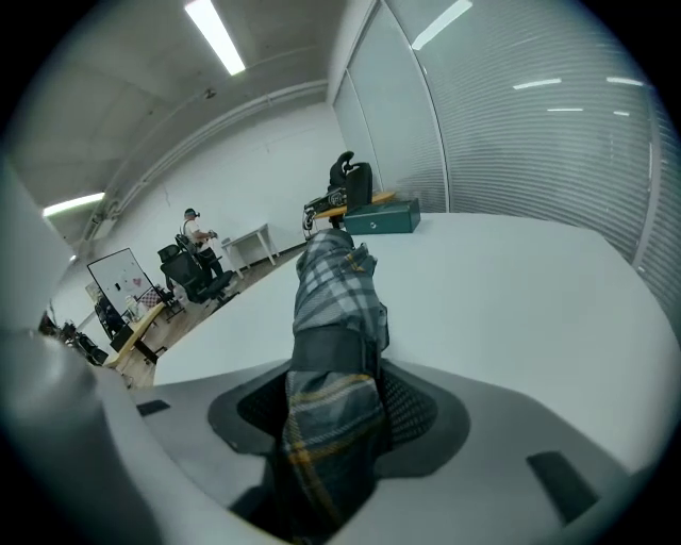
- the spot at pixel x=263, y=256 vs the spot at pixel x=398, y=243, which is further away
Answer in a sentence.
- The spot at pixel x=263, y=256 is the more distant one.
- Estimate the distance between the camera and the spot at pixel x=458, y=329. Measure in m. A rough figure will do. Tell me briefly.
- 0.16m from the camera.
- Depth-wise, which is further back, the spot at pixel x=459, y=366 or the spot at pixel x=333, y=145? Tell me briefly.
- Farther: the spot at pixel x=333, y=145
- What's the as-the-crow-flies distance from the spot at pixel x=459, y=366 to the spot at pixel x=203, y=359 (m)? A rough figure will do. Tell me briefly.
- About 0.42m, straight-line.
